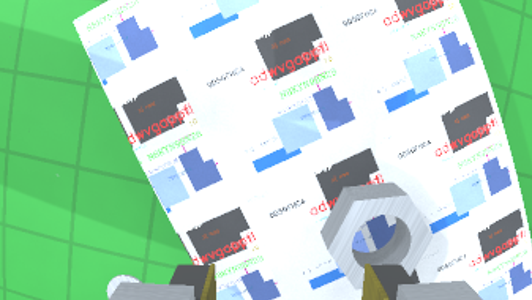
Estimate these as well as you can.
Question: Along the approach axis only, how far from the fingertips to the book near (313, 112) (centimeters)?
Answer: Ignoring sideways offset, the book near (313, 112) is ahead of the fingertips along the tool axis by 4.3 cm.

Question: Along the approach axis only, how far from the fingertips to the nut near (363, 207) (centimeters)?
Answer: Ignoring sideways offset, the nut near (363, 207) is ahead of the fingertips along the tool axis by 2.4 cm.

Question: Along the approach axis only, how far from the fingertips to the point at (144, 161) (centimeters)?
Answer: Ignoring sideways offset, the point at (144, 161) is ahead of the fingertips along the tool axis by 4.2 cm.

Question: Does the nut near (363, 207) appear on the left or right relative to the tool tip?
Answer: The nut near (363, 207) is positioned to the gripper's right.

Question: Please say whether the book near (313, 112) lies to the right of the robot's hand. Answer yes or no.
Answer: Yes

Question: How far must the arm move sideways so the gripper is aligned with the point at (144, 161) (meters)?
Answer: I need to move sideways to line up with the point at (144, 161), and the move is 0.059 m to the left.

